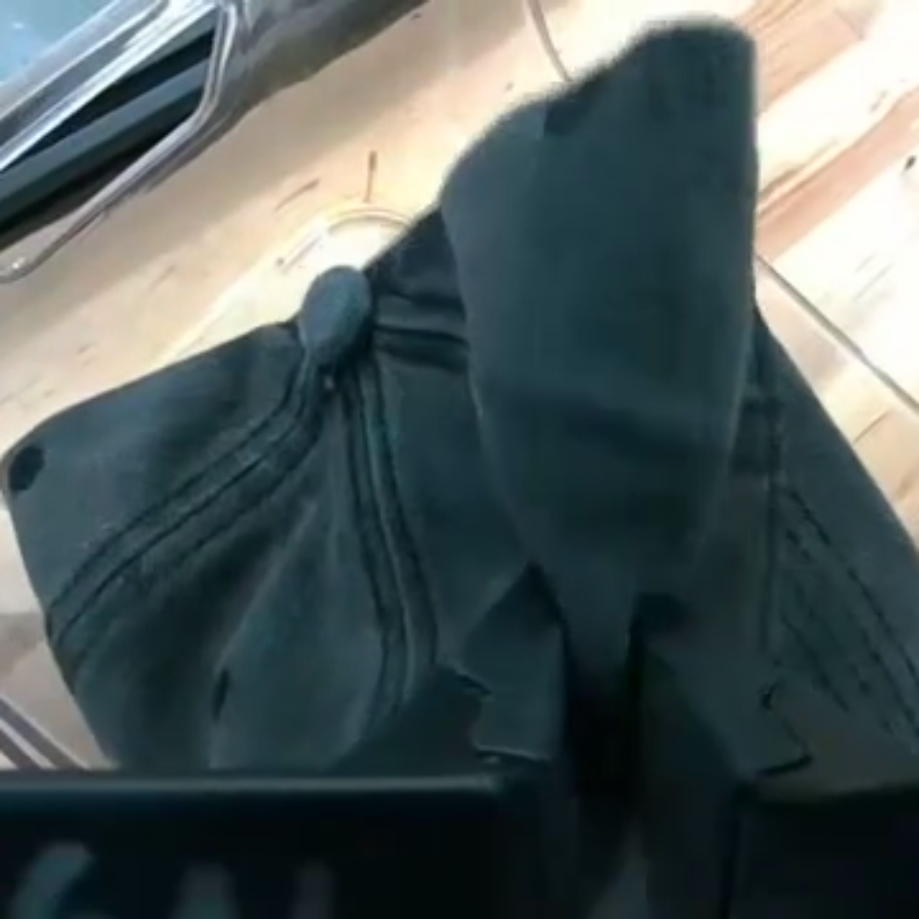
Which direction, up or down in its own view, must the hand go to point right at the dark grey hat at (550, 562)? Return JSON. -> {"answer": "up"}
